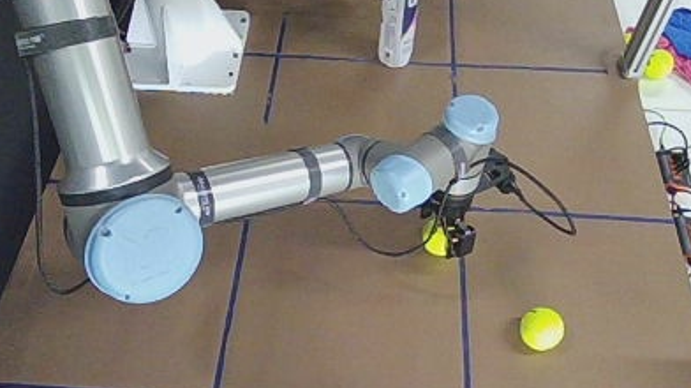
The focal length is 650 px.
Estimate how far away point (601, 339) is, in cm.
108.3
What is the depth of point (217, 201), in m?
0.848
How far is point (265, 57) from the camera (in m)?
1.476
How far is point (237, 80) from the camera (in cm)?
141.5
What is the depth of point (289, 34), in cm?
151.9
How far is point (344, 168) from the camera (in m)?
0.944
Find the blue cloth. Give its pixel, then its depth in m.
(688, 34), 1.648 m
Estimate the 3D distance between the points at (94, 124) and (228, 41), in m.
0.878
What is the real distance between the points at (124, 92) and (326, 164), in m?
0.355
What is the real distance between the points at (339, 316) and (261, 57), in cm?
67.2
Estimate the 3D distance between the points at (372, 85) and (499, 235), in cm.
45.3
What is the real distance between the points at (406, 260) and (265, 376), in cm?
32.3
